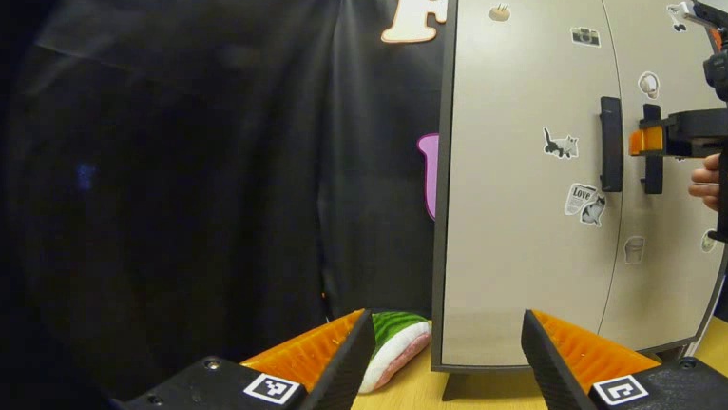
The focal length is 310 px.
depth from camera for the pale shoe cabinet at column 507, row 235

Roughly 0.37 m

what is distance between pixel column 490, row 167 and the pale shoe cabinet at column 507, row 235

Roughly 0.11 m

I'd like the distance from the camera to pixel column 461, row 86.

Roughly 0.37 m

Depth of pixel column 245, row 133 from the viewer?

Roughly 0.63 m

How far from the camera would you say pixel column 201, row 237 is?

Roughly 0.55 m

